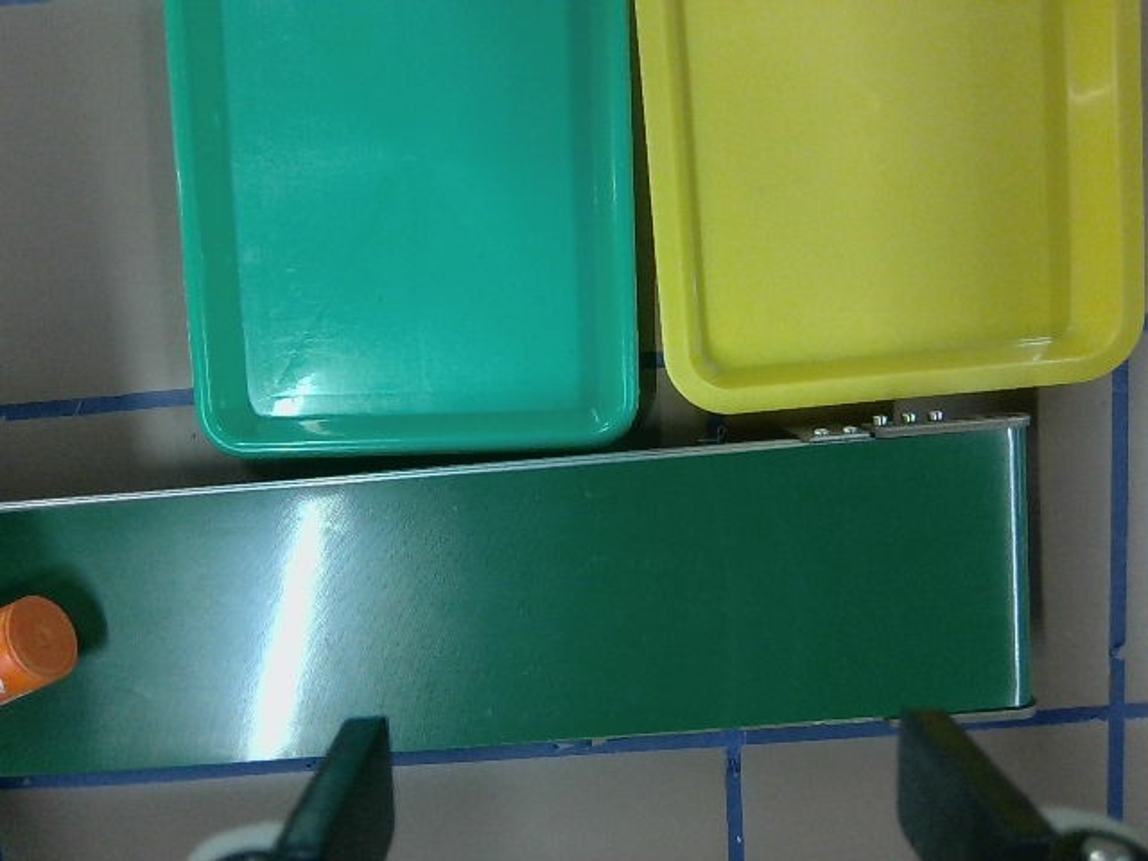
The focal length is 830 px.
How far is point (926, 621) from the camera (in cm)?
43.6
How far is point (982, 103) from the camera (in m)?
0.468
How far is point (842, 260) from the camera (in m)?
0.481
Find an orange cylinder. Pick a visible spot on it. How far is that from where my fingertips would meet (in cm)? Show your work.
Where the fingertips would meet: pixel (638, 731), depth ≈ 16.0 cm
Orange cylinder: pixel (38, 635), depth ≈ 42.8 cm
Ahead = object depth - fingertip depth = 42.8 - 16.0 = 26.8 cm
Right of the fingertips ≈ -29.0 cm
Down from the fingertips ≈ 4.8 cm
Straight-line distance = √(ahead² + right² + down²) = √(26.8² + (-29.0)² + 4.8²) = 39.8 cm
